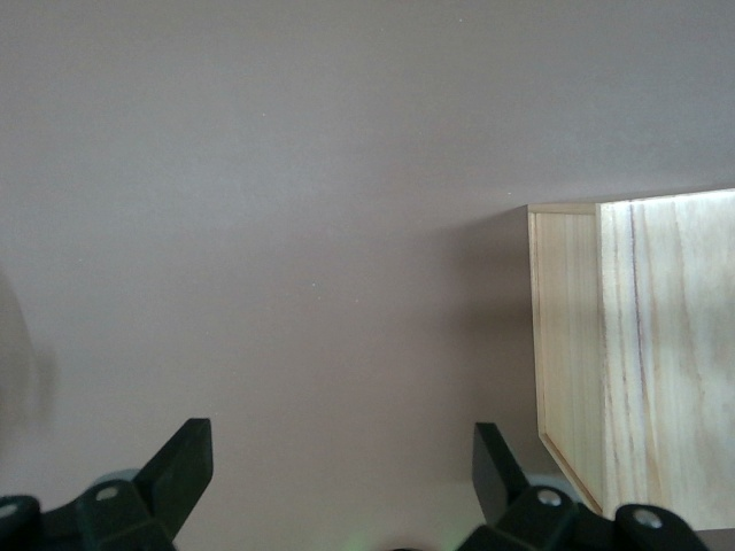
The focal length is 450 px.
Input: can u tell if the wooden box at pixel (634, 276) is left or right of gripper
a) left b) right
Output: b
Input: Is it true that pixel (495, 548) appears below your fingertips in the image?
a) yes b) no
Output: a
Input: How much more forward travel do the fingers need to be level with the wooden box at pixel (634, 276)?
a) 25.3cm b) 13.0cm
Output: a
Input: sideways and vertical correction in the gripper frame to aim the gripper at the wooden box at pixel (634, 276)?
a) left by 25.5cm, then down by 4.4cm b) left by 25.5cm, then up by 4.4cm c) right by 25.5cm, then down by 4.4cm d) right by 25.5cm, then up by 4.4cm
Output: d
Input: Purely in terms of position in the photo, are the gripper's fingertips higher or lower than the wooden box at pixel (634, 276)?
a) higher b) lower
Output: b
